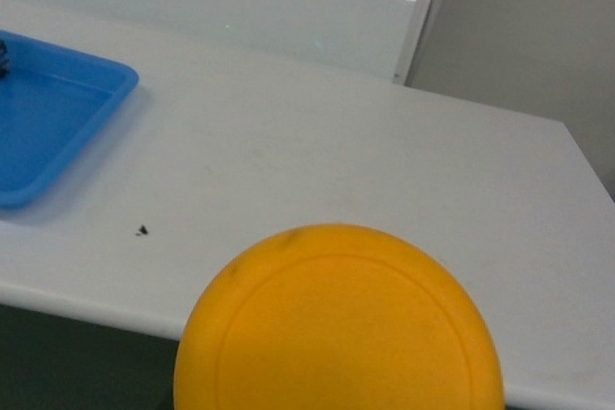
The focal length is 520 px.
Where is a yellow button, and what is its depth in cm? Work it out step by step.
Position in the image: (338, 383)
Endpoints: (176, 368), (498, 368)
Size in pixels = 498 - 176 = 322 px
Physical size ~ 4.1 cm
Depth = focal length * physical size / size in pixels = 520 * 4.1 / 322 = 6.6 cm
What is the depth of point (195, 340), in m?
0.07
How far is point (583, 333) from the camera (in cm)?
46.5
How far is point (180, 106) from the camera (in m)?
0.61
